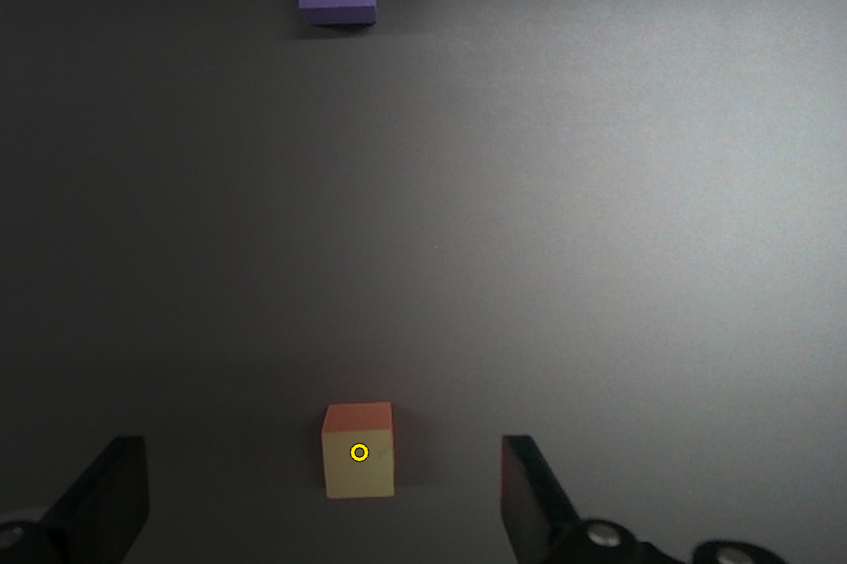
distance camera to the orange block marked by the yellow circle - 53.5 cm.
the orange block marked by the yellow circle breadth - 6.5 cm.
